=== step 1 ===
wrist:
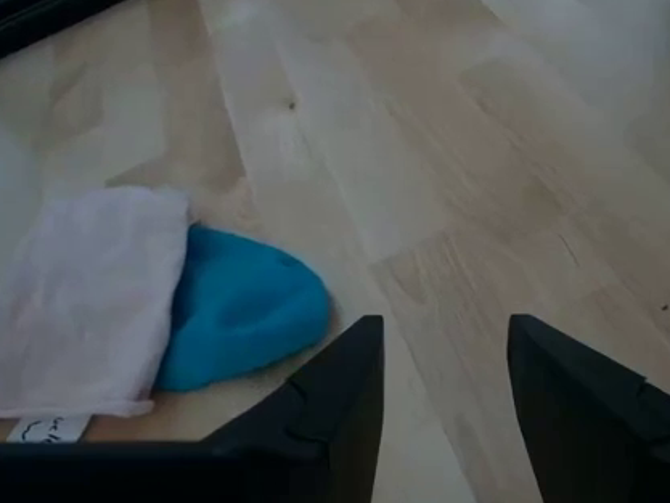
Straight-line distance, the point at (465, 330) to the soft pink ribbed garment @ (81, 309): 6.8 inches.
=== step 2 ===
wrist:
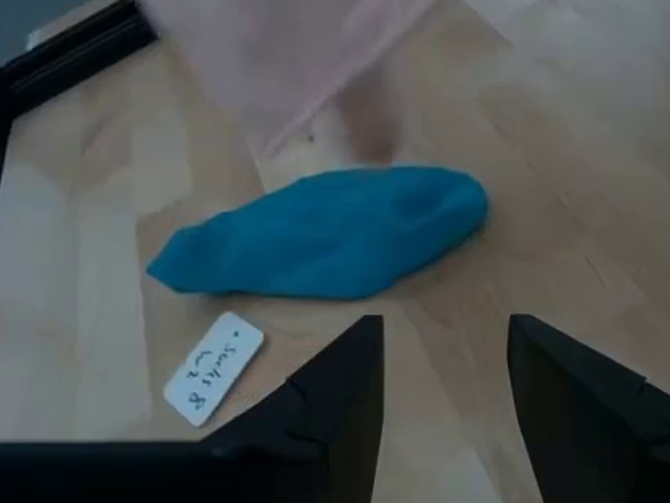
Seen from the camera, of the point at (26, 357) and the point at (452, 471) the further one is the point at (26, 357).
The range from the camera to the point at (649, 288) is 7.8 inches.
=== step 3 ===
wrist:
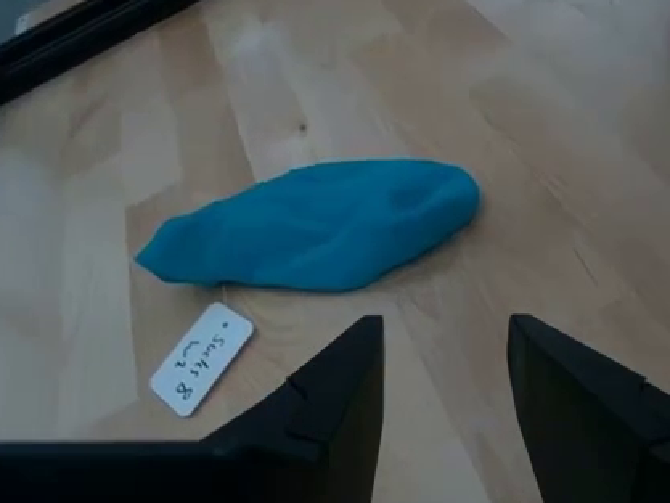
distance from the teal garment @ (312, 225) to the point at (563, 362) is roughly 7.7 inches
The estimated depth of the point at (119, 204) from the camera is 14.4 inches.
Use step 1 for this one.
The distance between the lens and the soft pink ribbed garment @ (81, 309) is 9.9 inches.
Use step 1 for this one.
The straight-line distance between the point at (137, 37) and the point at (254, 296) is 12.4 inches.
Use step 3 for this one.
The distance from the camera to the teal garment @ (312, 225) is 10.5 inches.
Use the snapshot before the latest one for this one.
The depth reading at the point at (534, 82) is 11.3 inches.
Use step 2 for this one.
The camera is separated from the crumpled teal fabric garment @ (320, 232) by 10.5 inches.
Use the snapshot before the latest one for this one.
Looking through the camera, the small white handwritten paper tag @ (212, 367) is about 10.6 inches away.
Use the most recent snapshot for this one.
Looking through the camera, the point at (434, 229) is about 9.5 inches away.
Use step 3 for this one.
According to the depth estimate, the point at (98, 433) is 10.6 inches from the camera.
